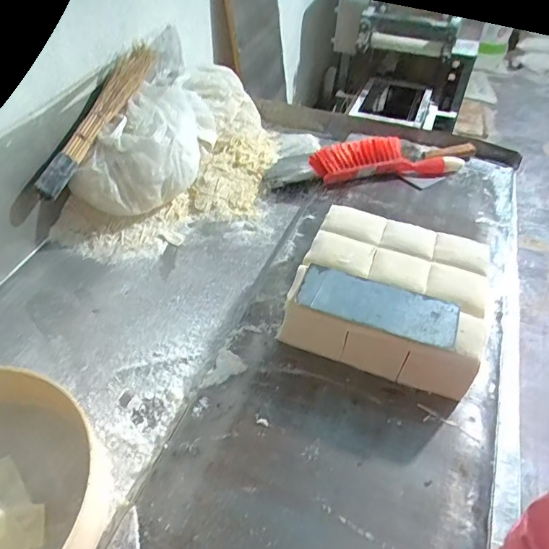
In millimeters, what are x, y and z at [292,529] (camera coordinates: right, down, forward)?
(19, 269, 498)

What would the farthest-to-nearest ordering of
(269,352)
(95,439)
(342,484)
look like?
(269,352), (95,439), (342,484)

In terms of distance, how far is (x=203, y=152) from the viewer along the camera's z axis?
98.5cm

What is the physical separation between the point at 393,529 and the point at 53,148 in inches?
29.65

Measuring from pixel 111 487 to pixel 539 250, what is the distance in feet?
7.54

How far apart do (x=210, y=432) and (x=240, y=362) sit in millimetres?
106

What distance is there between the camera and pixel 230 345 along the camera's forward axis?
26.73 inches

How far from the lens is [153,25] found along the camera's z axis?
1.01m

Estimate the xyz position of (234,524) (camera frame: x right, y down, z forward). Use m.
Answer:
(-0.042, 0.265, 0.502)

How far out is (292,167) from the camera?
1.02 meters

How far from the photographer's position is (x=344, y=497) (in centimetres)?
52.3

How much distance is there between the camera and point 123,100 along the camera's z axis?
878 mm

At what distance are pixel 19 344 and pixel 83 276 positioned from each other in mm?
156

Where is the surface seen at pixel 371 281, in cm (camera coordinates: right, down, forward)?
(13.4, 0.9, 65.5)

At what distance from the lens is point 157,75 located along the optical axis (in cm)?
107.2

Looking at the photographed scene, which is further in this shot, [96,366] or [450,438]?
[96,366]

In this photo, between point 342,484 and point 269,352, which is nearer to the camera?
point 342,484

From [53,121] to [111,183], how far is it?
0.430 feet

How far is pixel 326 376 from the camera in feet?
2.12

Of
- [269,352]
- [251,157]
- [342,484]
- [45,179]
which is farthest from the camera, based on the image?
[251,157]

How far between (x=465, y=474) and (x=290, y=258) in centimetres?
41.6

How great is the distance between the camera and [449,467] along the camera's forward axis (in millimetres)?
557

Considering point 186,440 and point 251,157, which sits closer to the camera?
point 186,440
